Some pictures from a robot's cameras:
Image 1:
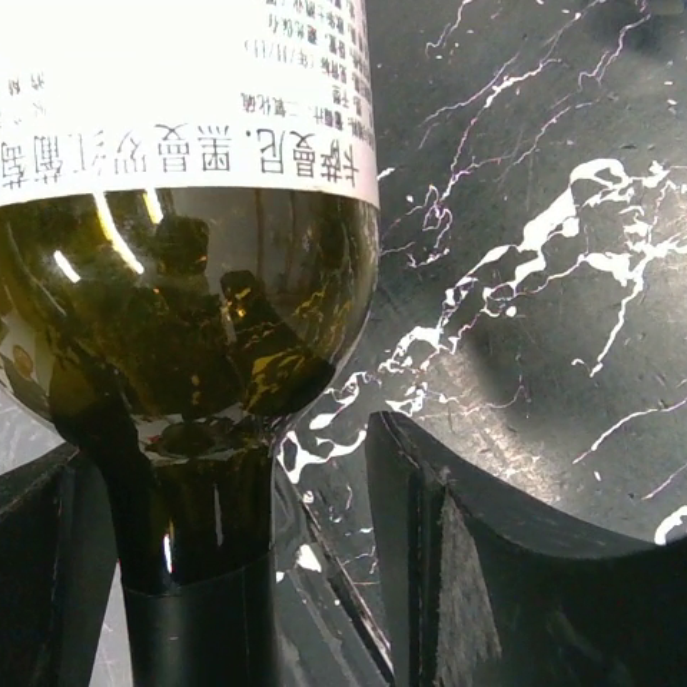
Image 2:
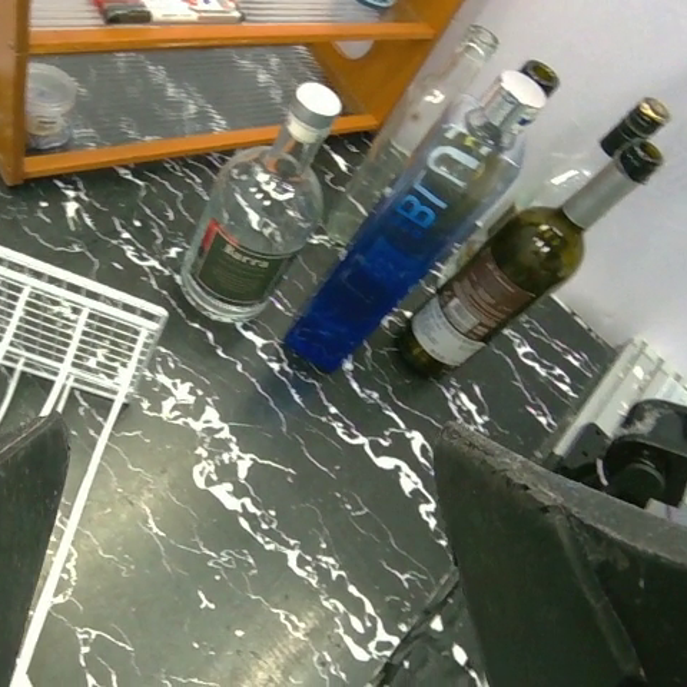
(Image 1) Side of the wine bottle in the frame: left.
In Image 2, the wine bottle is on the right.
